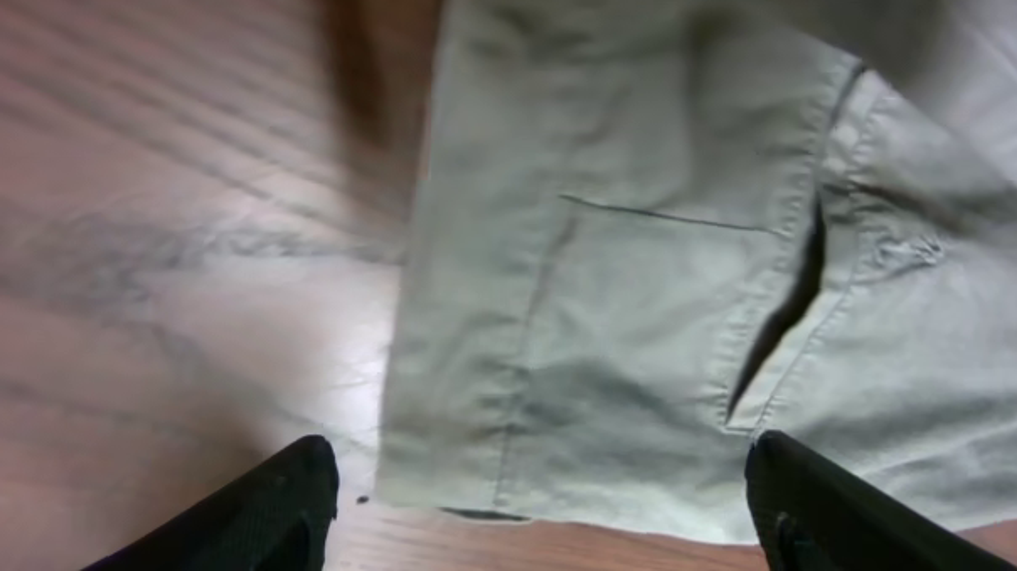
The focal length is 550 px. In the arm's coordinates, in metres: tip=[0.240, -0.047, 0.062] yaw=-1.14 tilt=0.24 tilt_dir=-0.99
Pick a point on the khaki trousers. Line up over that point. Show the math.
Khaki trousers: at (676, 268)
Going straight down, the gripper lands at: (479, 282)
Offset right in the picture ~ 0.062 m
Offset up in the picture ~ -0.001 m
Picture right, in the arm's axes = (cos(yaw), sin(yaw)) = (cos(-1.14), sin(-1.14)) = (0.418, -0.909)
Picture up, in the arm's axes = (-sin(yaw), cos(yaw)) = (0.909, 0.418)
Move = offset right * picture right + offset up * picture up = 0.062 * (0.418, -0.909) + (-0.001) * (0.909, 0.418) = (0.025, -0.057) m
Goal = tip + move = (0.240, -0.047) + (0.025, -0.057) = (0.265, -0.104) m
Distance to move = sqrt(0.025**2 + (-0.057)**2) = 0.062 m
Lined up before moving (within 0.02 m)? 0.062 >= 0.02, so no
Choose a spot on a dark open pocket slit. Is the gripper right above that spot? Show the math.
Dark open pocket slit: at (783, 329)
Going straight down, the gripper lands at: (479, 282)
Offset right in the picture ~ 0.107 m
Offset up in the picture ~ -0.028 m
Picture right, in the arm's axes = (cos(yaw), sin(yaw)) = (cos(-1.14), sin(-1.14)) = (0.418, -0.909)
Picture up, in the arm's axes = (-sin(yaw), cos(yaw)) = (0.909, 0.418)
Move = offset right * picture right + offset up * picture up = 0.107 * (0.418, -0.909) + (-0.028) * (0.909, 0.418) = (0.019, -0.109) m
Goal = tip + move = (0.240, -0.047) + (0.019, -0.109) = (0.259, -0.156) m
Distance to move = sqrt(0.019**2 + (-0.109)**2) = 0.111 m
Lined up (within 0.02 m)? 0.111 >= 0.02, so no
